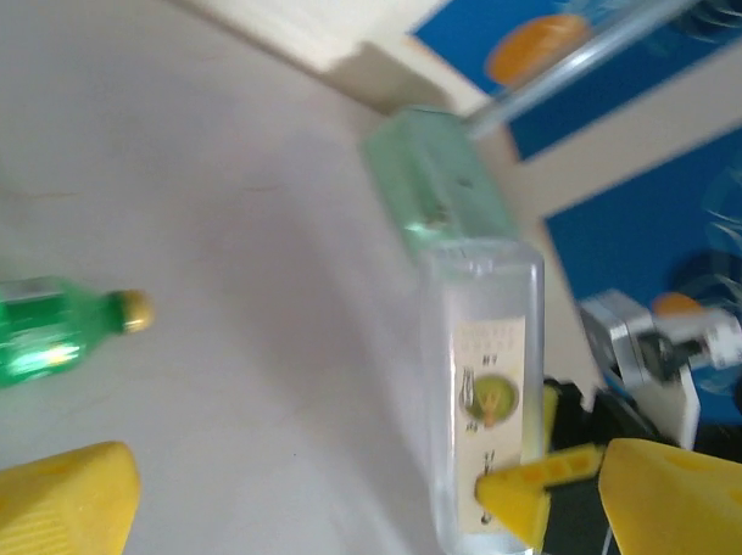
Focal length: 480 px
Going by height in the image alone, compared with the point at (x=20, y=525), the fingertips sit higher.
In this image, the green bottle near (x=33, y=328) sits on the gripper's left.
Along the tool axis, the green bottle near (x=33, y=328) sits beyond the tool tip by 15.8 cm.
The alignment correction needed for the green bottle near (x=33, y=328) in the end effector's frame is 18.5 cm left and 6.3 cm down.
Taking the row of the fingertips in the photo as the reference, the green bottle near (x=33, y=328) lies above it.
